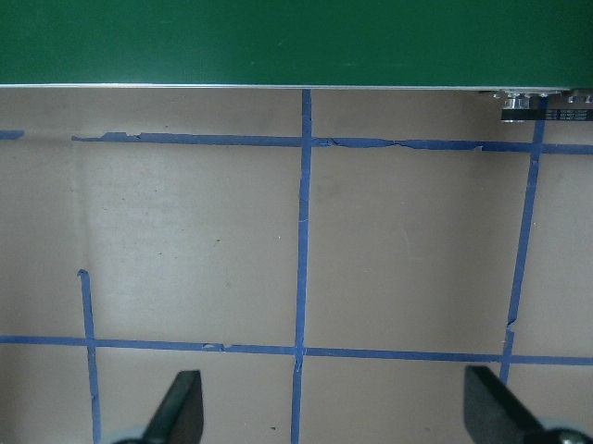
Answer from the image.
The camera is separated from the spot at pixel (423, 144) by 17.6 inches.
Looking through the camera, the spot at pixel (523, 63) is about 14.2 inches away.
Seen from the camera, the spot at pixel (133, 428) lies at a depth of 21.0 inches.
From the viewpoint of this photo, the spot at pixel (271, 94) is 17.4 inches away.
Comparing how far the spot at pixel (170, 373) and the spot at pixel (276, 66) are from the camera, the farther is the spot at pixel (170, 373).
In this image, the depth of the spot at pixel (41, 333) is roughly 20.0 inches.
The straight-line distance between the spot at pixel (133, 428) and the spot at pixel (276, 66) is 18.2 inches.
